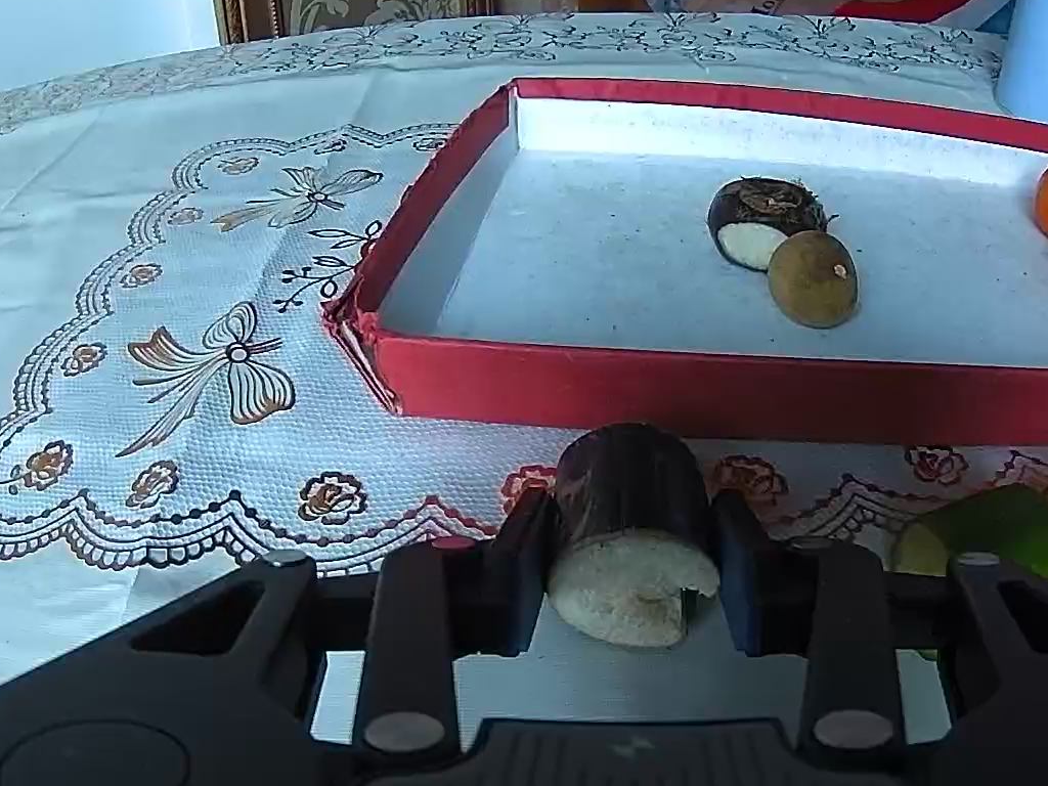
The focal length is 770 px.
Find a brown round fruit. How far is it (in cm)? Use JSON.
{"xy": [812, 272], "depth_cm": 23.0}
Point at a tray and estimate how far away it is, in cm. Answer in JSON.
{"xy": [544, 281], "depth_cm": 25.9}
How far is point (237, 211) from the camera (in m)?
0.305
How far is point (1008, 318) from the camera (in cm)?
24.8
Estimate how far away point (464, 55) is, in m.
0.488
